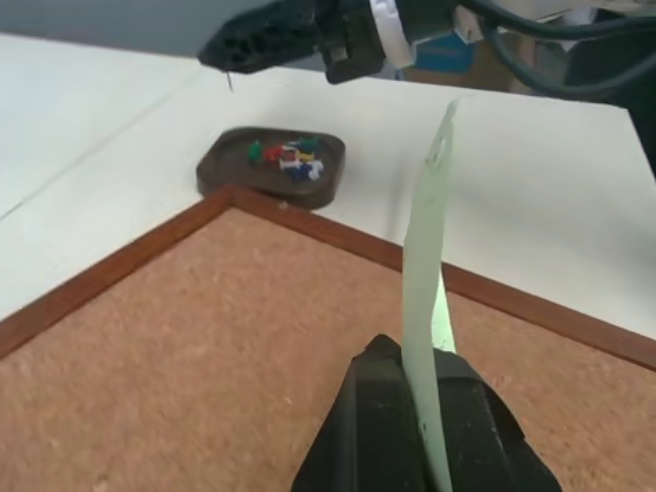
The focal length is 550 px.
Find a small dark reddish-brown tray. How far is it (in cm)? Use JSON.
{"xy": [220, 170], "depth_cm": 35.1}
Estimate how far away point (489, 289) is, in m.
0.270
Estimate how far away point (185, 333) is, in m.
0.232
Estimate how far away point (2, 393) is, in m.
0.202
